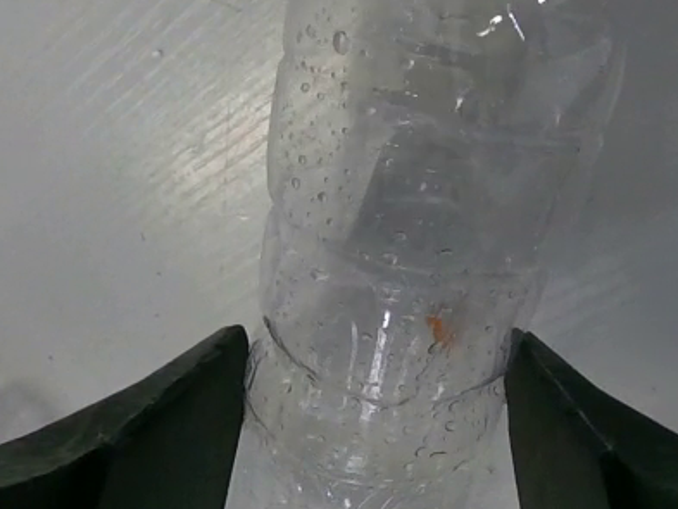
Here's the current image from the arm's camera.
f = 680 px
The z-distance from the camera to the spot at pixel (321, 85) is 5.8 inches.
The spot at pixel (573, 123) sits 5.6 inches from the camera.
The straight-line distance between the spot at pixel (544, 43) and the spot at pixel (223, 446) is 3.9 inches.
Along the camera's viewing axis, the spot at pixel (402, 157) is 5.6 inches out.
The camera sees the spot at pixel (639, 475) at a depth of 2.7 inches.
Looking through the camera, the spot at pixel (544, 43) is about 5.3 inches away.
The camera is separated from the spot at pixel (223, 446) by 4.5 inches.
